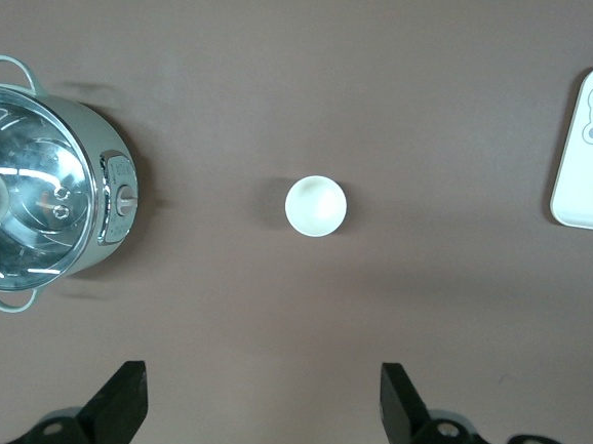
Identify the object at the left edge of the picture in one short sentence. It is a pale electric cooking pot with a clear lid.
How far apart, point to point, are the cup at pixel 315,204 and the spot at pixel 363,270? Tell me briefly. About 0.139m.
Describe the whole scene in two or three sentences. A plain greyish-brown surface is seen from above, with a small round white object near the middle. On the left is a pale electric pot with a clear lid and a control knob, and a white item with rounded corners is cut off at the right edge. Two dark gripper fingers reach in from the bottom.
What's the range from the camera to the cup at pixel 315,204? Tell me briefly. It's about 0.534m away.
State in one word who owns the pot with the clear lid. Unknown
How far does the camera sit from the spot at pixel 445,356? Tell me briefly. I'd estimate 0.615m.
